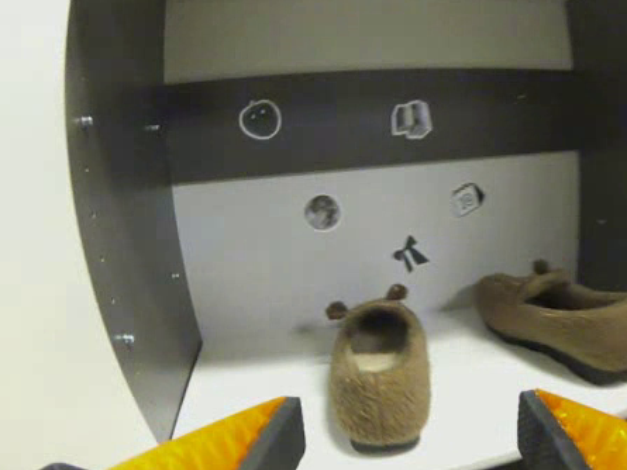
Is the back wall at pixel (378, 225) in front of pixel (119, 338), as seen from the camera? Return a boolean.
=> false
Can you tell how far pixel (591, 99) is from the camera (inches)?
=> 17.7 inches
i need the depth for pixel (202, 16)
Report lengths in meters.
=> 0.435 meters
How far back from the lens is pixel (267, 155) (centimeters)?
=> 47.1 centimeters
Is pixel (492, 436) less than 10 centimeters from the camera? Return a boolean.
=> false
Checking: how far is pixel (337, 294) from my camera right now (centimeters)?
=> 51.2 centimeters
